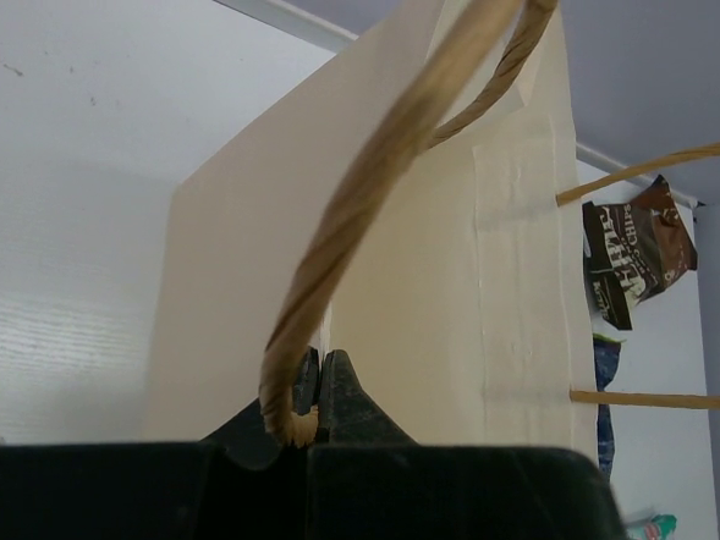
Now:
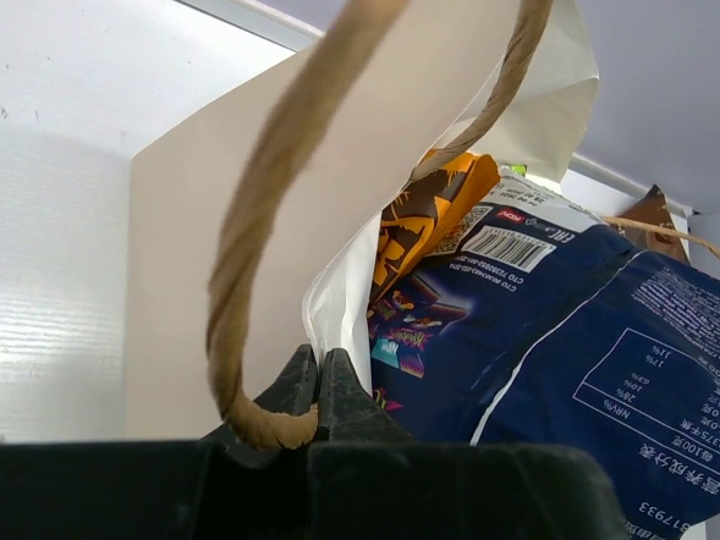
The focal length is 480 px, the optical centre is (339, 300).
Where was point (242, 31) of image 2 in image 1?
[286, 33]
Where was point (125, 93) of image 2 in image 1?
[189, 85]
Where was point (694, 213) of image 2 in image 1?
[699, 204]
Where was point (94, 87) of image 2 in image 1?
[164, 79]
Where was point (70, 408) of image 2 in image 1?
[146, 351]
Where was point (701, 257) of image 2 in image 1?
[704, 244]
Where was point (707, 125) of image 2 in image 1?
[706, 116]
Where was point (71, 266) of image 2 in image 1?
[147, 230]
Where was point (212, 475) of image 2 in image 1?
on the gripper
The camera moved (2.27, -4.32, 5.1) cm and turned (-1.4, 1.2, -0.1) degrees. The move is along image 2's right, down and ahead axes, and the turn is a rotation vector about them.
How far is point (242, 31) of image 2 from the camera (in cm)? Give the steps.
Match in image 1: (286, 33)
Lens distortion: small
With the camera's turn undone = (286, 33) rotated by (1.4, -1.2, 0.1) degrees = (275, 17)
Disparity in x = 275 − 242 = 33 px
Pixels from centre = 275 − 339 = -64 px
Depth = (focal length × move right − pixels from centre × move ahead) / disparity = (480 × 2.27 − (-64) × 5.1) / 33 = (1089.6 − (-326.4)) / 33 = 1416 / 33 = 42.9 cm
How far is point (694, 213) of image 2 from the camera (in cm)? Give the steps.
Match in image 1: (699, 204)
Lens distortion: small
With the camera's turn undone = (699, 204) rotated by (1.4, -1.2, 0.1) degrees = (685, 194)
Disparity in y = 194 − 213 = -19 px
Pixels from centre = 194 − 300 = -106 px
Depth = (focal length × move down − pixels from centre × move ahead) / disparity = (480 × (-4.32) − (-106) × 5.1) / (-19) = (-2073.6 − (-540.6)) / (-19) = -1533 / (-19) = 80.7 cm
